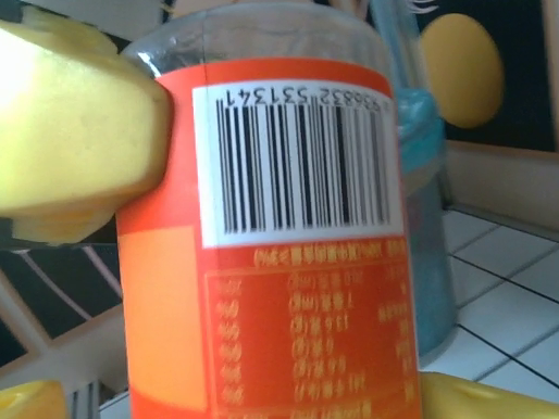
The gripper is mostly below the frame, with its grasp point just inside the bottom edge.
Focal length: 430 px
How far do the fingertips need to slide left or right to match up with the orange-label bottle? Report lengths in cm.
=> right: 0.4 cm
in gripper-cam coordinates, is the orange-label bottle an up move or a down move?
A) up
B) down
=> A
